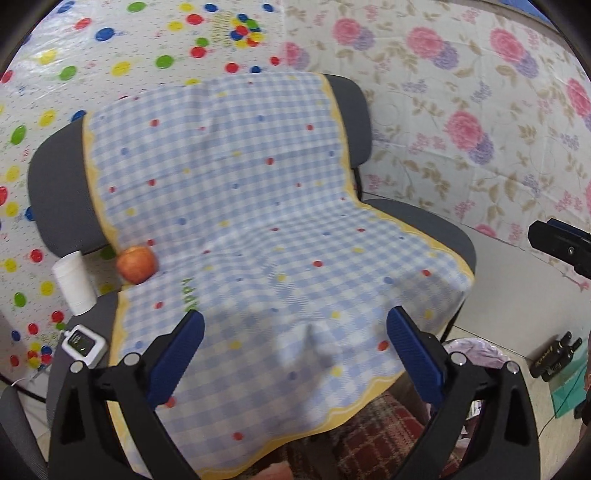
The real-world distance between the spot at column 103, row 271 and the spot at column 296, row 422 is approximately 60.1 centimetres.
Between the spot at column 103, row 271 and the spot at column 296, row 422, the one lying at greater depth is the spot at column 103, row 271.
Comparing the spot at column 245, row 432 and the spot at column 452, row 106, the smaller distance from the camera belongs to the spot at column 245, row 432.
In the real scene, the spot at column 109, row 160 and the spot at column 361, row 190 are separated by 62.1 centimetres, point to point.
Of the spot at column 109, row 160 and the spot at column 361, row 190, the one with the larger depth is the spot at column 361, row 190.
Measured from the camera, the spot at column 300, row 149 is 47.8 centimetres away.
